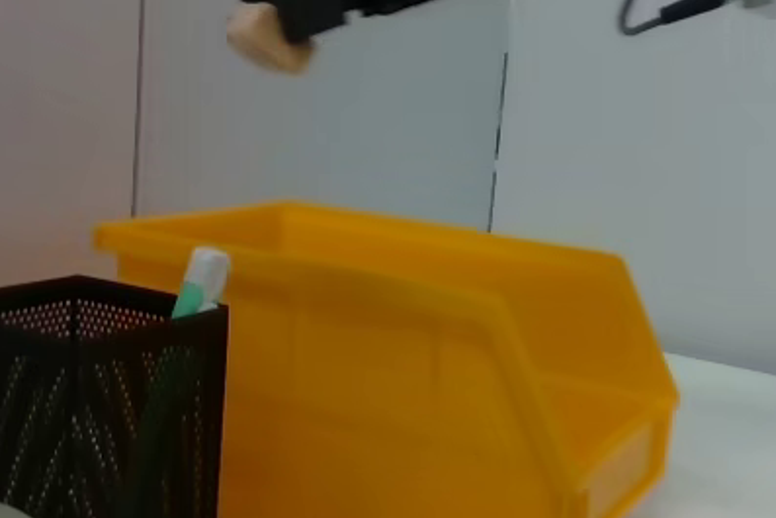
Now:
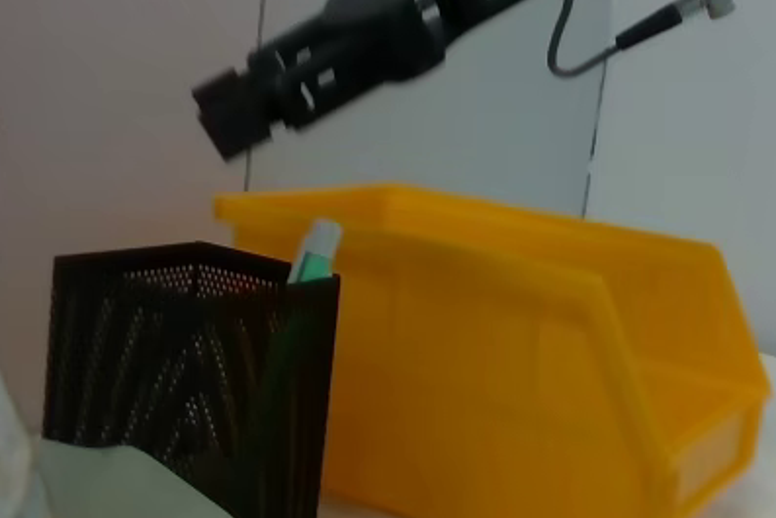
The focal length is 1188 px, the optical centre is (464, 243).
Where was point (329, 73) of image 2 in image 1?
moved
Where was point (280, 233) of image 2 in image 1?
[168, 261]
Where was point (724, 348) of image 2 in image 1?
[631, 358]
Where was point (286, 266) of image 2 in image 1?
[171, 299]
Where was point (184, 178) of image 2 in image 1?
[65, 206]
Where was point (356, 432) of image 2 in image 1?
[255, 467]
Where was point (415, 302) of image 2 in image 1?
[311, 328]
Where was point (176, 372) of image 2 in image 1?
[51, 420]
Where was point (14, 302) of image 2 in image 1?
out of view
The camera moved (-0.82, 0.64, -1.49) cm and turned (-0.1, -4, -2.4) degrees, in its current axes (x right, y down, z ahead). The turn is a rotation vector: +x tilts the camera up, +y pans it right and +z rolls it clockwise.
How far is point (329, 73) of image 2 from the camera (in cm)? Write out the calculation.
Same point in image 1: it moved, so can't triangulate
Depth ≈ 40.9 cm
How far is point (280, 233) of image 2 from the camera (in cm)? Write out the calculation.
Same point in image 1: (168, 261)
Lens distortion: small
With the camera's turn undone = (168, 261) rotated by (0.1, 4, 2.4) degrees = (254, 248)
Disparity in x = 254 - 280 = -26 px
Pixels from centre = 254 - 464 = -210 px
Depth = (focal length × move right - pixels from centre × move ahead) / disparity = (1188 × (-0.82) - (-210) × (-1.49)) / (-26) = (-974.16 - 312.9) / (-26) = -1287.06 / (-26) = 49.5 cm
